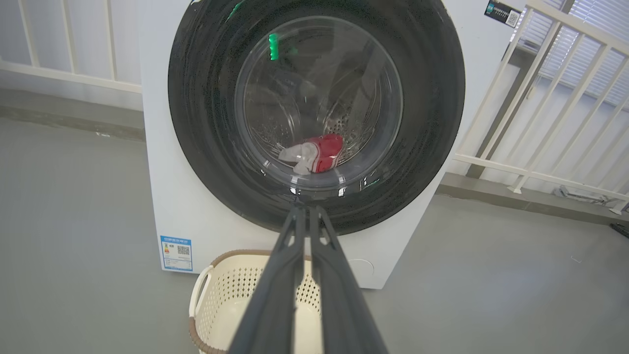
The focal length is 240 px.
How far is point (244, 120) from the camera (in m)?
0.41
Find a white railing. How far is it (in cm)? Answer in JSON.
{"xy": [566, 20], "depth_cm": 84.9}
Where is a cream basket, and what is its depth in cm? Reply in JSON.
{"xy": [232, 273], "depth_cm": 51.8}
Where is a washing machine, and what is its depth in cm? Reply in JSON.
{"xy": [273, 74], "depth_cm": 39.8}
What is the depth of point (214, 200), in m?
0.46
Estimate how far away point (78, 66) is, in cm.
90.8
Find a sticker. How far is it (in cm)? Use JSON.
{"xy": [175, 246], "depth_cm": 51.1}
